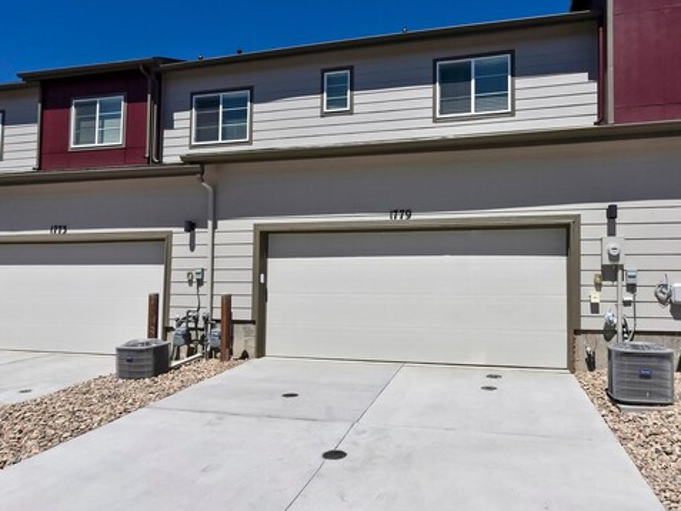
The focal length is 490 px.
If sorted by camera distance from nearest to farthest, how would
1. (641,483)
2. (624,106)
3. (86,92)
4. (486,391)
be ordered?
1. (641,483)
2. (486,391)
3. (624,106)
4. (86,92)

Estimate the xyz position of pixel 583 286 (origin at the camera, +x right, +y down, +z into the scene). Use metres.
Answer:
(3.59, 0.45, 6.97)

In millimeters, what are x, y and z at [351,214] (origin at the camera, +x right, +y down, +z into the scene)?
(208, -670, 8171)

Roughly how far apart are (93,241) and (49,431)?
5.52 meters

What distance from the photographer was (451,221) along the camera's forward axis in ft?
25.1

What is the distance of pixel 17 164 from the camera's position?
1098cm

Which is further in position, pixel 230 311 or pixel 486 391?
pixel 230 311

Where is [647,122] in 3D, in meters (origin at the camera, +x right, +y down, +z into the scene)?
(4.44, -1.93, 6.81)

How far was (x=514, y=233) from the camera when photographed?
746cm

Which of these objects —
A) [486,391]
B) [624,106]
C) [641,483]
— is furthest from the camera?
[624,106]

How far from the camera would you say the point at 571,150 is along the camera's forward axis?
7.10m

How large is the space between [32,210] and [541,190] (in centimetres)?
947

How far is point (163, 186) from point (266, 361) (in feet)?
12.4

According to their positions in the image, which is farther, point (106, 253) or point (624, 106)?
point (106, 253)

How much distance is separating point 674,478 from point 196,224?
7.87 meters

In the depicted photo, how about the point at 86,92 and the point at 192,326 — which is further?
the point at 86,92

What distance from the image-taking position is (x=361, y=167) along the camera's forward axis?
8145mm

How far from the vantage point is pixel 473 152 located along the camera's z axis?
24.7 ft

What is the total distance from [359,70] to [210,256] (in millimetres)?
4277

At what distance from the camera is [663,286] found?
6556 millimetres

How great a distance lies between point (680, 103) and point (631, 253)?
2.34 m

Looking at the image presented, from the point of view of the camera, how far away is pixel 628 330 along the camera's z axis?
6.68 metres

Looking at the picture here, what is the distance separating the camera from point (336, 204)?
27.1 feet
